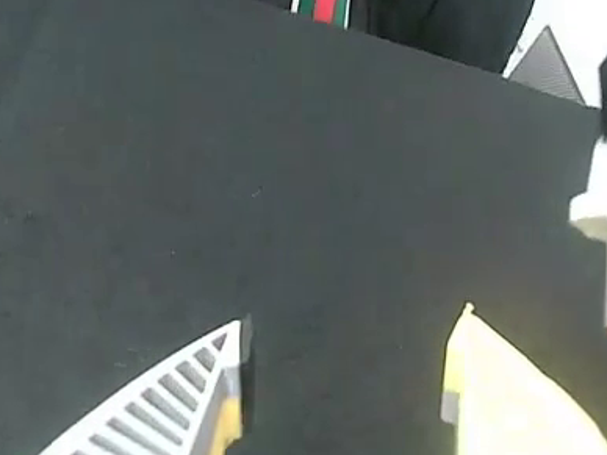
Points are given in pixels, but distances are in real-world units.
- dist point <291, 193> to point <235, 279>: 6.6 cm
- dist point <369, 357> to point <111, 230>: 12.3 cm
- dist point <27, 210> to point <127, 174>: 5.0 cm
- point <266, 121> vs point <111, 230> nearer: point <111, 230>
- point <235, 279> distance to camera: 30.9 cm
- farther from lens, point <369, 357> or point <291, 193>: point <291, 193>
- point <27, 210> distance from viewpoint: 29.3 cm
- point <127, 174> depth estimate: 32.5 cm
